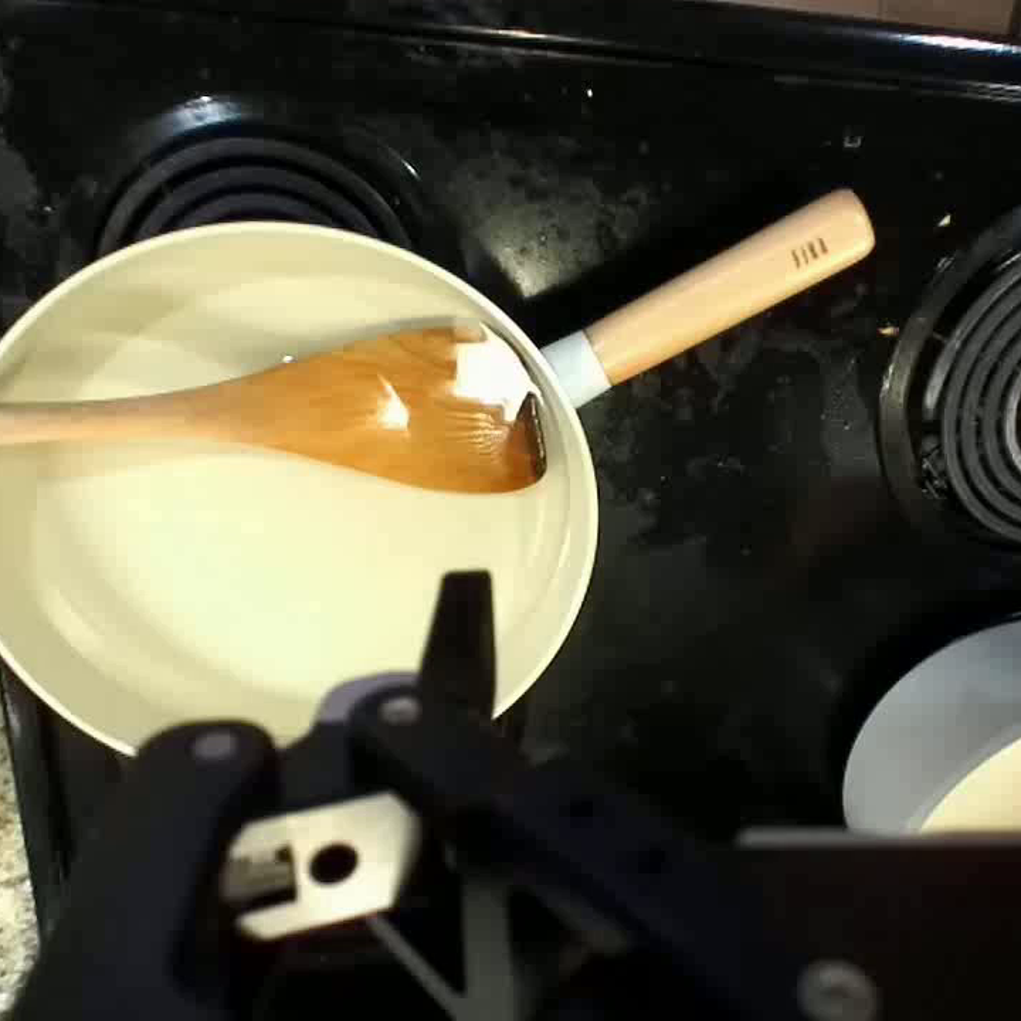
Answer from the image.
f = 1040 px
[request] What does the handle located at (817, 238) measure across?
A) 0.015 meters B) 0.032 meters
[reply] B
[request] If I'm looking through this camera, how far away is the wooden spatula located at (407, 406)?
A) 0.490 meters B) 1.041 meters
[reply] A
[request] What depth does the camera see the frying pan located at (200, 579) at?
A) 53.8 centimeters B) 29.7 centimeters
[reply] A
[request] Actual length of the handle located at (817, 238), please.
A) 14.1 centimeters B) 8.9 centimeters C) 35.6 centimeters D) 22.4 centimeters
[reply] A
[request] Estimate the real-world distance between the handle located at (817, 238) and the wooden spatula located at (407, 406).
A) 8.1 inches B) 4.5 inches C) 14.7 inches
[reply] A
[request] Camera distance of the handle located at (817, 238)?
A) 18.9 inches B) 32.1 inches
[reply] A
